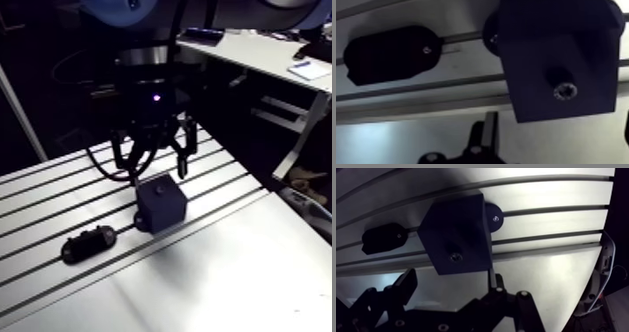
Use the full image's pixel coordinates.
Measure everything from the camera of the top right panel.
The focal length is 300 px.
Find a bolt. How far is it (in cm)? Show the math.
Pixel: (564, 90)
Edge pixels: (553, 91), (577, 91)
Apparent size = 577 - 553 = 24 px
Real size ~ 1.6 cm
Distance = focal length * real size / apparent size = 300 * 1.6 / 24 = 20.0 cm
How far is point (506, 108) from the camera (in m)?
0.304
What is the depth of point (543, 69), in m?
0.188
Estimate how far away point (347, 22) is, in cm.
24.5
